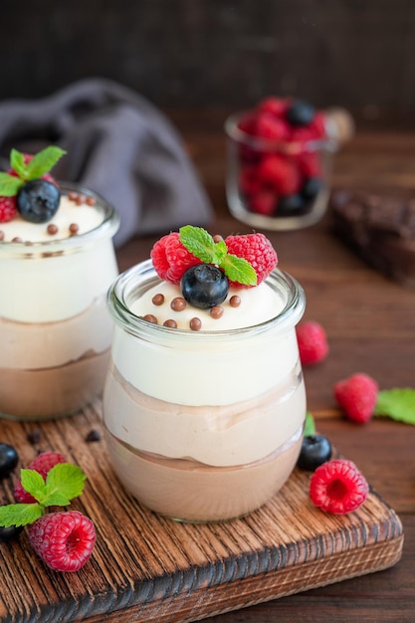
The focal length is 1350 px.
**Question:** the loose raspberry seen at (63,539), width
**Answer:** About 2.2 cm.

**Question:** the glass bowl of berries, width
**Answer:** About 6.3 cm.

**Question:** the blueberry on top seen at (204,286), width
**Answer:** About 1.7 cm.

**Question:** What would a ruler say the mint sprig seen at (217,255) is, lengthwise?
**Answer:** It's 3.4 cm long.

